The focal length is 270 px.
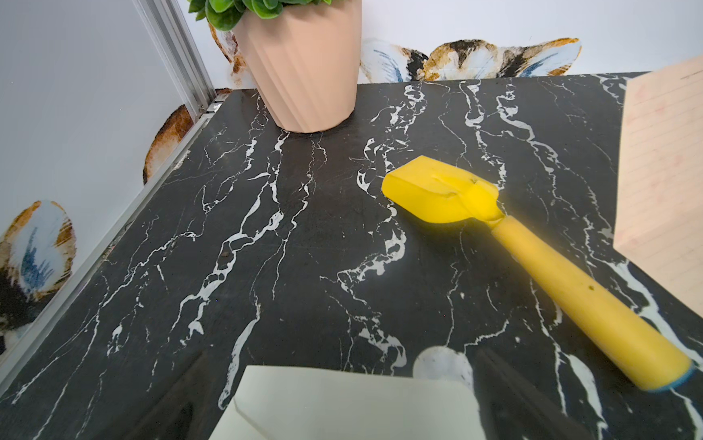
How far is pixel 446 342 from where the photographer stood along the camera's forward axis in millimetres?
166

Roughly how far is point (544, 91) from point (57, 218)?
54.2 centimetres

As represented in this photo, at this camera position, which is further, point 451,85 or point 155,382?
point 451,85

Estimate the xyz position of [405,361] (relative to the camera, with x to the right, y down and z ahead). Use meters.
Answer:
(0.031, 0.077, 0.161)

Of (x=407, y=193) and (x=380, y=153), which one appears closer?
(x=407, y=193)

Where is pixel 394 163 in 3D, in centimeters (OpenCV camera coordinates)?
(4.2, -5.3, 27.0)

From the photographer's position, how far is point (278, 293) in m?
0.193

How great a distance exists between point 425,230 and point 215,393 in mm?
174

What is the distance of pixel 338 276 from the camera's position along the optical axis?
198 mm

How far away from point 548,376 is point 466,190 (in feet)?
0.370

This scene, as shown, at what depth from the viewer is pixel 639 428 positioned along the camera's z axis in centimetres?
13.6

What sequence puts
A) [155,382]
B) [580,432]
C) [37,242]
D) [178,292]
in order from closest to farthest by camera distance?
[580,432] → [155,382] → [178,292] → [37,242]

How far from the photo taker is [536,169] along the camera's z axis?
0.249 metres

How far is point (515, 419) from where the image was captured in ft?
0.256

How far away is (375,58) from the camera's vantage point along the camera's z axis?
38.1 centimetres

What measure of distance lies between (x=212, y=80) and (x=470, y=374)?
50.2 cm

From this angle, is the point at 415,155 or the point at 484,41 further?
the point at 484,41

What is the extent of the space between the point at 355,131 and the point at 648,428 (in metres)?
0.291

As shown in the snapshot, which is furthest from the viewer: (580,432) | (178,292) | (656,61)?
(656,61)

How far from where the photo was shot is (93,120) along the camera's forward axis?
11.13 inches

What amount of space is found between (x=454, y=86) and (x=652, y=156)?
0.224m

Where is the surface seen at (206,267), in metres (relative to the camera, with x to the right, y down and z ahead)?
(-0.115, 0.035, 0.212)

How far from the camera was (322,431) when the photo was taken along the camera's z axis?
14.3cm
